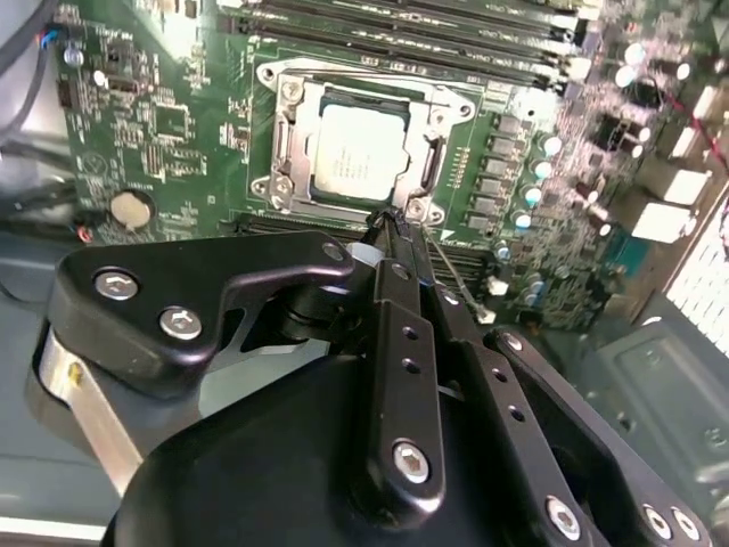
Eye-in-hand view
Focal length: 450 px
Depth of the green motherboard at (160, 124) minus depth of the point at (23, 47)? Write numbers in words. five centimetres
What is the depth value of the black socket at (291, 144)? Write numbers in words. twenty-two centimetres
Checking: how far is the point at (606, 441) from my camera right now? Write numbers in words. ten centimetres
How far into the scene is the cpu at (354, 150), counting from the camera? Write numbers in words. twenty-two centimetres
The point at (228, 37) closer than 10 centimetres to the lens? no
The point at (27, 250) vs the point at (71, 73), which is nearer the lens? the point at (71, 73)
